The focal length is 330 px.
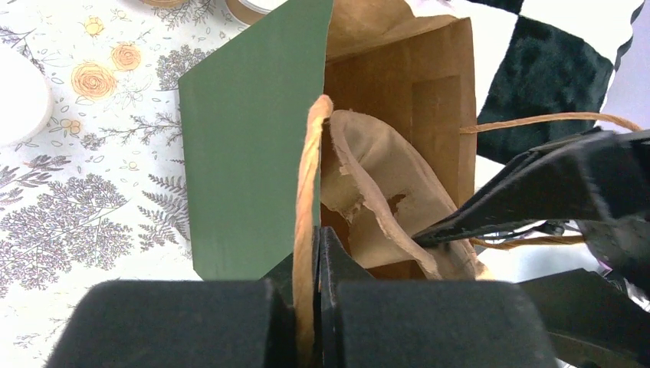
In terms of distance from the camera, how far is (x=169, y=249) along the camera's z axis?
0.39 metres

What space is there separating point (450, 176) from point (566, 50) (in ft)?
0.82

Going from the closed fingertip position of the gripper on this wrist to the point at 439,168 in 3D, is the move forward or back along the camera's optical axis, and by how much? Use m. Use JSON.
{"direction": "forward", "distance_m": 0.076}

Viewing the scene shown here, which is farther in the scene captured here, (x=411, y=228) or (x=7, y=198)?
(x=7, y=198)

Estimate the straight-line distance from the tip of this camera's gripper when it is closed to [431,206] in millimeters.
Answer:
91

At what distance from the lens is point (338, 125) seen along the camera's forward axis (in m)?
0.17

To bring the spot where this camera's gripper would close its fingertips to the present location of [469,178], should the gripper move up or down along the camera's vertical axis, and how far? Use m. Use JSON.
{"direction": "up", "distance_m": 0.025}

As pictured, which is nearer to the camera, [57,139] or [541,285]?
[541,285]

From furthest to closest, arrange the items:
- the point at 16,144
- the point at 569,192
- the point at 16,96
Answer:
the point at 16,144 → the point at 16,96 → the point at 569,192

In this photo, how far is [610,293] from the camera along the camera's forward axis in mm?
128

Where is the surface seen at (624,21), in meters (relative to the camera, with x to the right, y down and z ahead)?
(0.330, -0.184, 0.363)

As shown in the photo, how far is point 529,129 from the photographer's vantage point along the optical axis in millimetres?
365

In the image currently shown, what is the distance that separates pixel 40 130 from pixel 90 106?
0.05 m

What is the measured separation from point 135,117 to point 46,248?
0.533 ft

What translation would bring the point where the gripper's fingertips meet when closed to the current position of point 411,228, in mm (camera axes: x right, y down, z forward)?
(56, 7, 58)

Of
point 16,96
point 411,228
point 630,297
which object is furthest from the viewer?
point 16,96

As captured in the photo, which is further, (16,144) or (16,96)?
(16,144)

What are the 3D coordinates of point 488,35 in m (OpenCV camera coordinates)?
(0.169, -0.159, 0.342)

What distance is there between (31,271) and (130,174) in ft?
0.44

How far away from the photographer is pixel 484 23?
13.46 inches

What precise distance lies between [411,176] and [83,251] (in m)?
0.35

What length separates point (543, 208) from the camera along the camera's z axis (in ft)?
0.35

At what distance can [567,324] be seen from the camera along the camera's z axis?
4.78 inches

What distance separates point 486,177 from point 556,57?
147mm

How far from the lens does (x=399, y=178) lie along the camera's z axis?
0.22 meters

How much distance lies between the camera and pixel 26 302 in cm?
33.6

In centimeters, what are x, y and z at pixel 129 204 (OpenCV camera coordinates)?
(-22.0, 1.9, 36.4)
